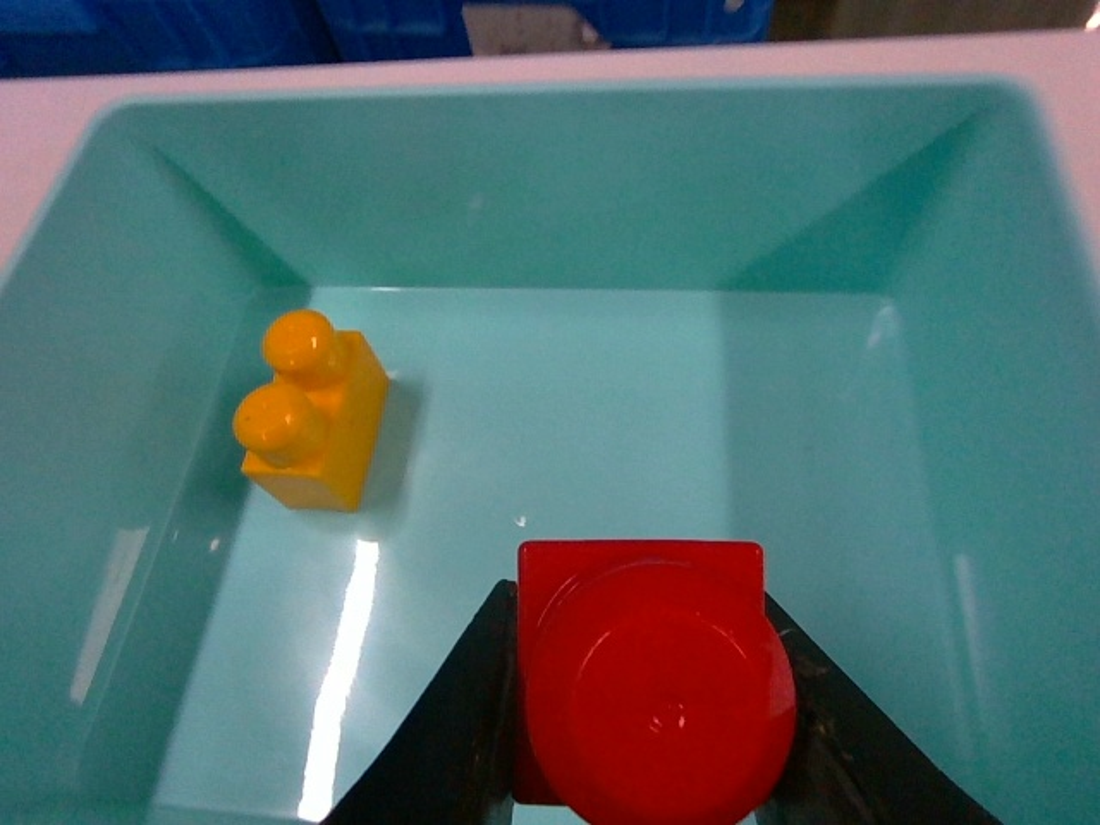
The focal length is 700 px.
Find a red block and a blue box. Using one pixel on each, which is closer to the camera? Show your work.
Red block: pixel (645, 662), depth ≈ 7.0 cm
Blue box: pixel (155, 224), depth ≈ 26.4 cm
Depths: 7.0 < 26.4
Answer: red block
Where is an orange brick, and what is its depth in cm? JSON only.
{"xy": [313, 413], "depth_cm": 23.7}
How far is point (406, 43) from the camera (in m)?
0.486
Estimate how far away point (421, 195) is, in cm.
26.7
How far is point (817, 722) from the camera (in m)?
0.073
